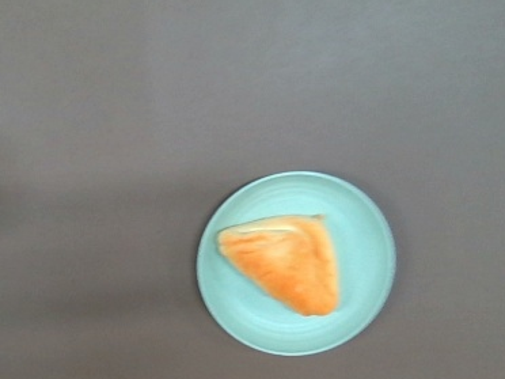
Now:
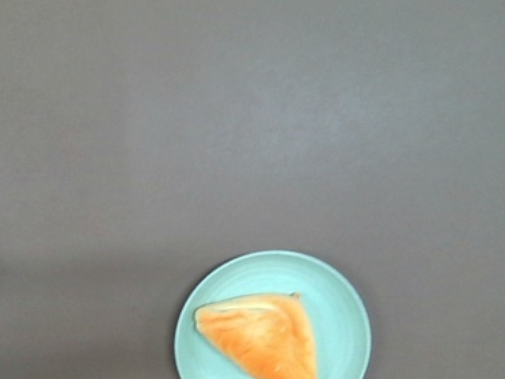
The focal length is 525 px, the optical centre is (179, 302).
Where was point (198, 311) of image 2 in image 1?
[221, 234]
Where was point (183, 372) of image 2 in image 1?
[206, 294]
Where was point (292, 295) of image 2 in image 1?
[315, 216]
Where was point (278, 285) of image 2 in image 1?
[301, 207]
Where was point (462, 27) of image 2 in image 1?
out of view
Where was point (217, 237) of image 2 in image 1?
[240, 158]
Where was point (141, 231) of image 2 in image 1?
[164, 154]
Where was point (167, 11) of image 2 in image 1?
out of view
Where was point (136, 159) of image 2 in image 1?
[156, 80]
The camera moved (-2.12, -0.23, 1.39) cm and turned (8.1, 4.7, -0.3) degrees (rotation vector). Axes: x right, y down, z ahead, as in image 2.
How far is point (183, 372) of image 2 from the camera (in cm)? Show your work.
Same point in image 1: (206, 294)
Lens distortion: small
Without the rotation = (206, 294) rotated by (-8.1, -4.7, 0.3) degrees = (163, 369)
Disparity in x = 163 - 183 = -20 px
Pixels from centre = 163 - 179 = -16 px
Depth = (focal length × move right - pixels from centre × move ahead) / disparity = (525 × (-2.12) - (-16) × 1.39) / (-20) = (-1113 - (-22.24)) / (-20) = -1090.76 / (-20) = 54.5 cm
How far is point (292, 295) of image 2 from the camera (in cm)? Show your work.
Same point in image 1: (315, 216)
Lens distortion: small
Without the rotation = (315, 216) rotated by (-8.1, -4.7, 0.3) degrees = (269, 292)
Disparity in x = 269 - 292 = -23 px
Pixels from centre = 269 - 179 = 90 px
Depth = (focal length × move right - pixels from centre × move ahead) / disparity = (525 × (-2.12) - 90 × 1.39) / (-23) = (-1113 - 125.1) / (-23) = -1238.1 / (-23) = 53.8 cm
